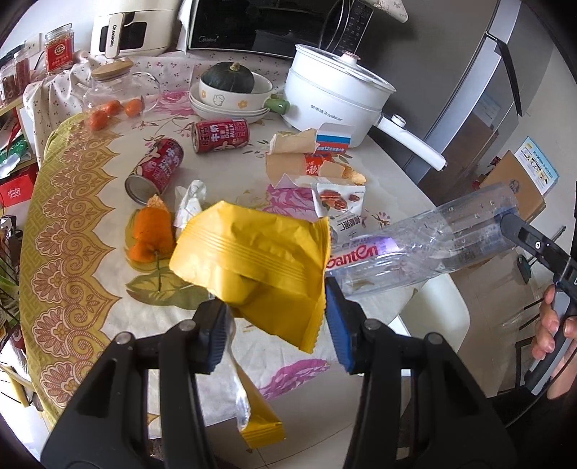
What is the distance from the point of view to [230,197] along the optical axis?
289 mm

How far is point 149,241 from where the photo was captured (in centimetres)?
18.8

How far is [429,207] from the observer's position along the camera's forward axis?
0.435 metres

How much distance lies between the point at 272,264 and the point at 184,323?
48 mm

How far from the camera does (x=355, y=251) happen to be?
0.168 metres

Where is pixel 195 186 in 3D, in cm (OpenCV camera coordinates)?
(-9.0, -4.4, 22.5)

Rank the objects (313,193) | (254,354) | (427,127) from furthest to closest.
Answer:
(427,127)
(313,193)
(254,354)

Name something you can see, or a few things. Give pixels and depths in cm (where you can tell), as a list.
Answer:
- crumpled tissue (189,202): 21.3 cm
- nut snack packet (341,202): 29.0 cm
- green squash (229,78): 32.7 cm
- yellow snack wrapper (252,267): 9.9 cm
- torn carton (307,155)
- white electric pot (335,97): 34.7 cm

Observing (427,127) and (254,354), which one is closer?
(254,354)

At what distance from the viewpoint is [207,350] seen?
6.7 centimetres

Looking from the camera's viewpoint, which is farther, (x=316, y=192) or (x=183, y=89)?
(x=183, y=89)

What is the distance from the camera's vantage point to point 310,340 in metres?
0.101

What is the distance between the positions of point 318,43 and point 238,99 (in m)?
0.333

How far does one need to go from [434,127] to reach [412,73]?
0.633 ft

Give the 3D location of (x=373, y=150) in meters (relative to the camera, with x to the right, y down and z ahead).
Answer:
(0.242, -0.197, 0.509)

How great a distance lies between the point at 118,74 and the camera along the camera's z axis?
0.232 m

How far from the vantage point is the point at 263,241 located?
10.3 cm

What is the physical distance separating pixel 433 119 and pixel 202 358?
2.359ft
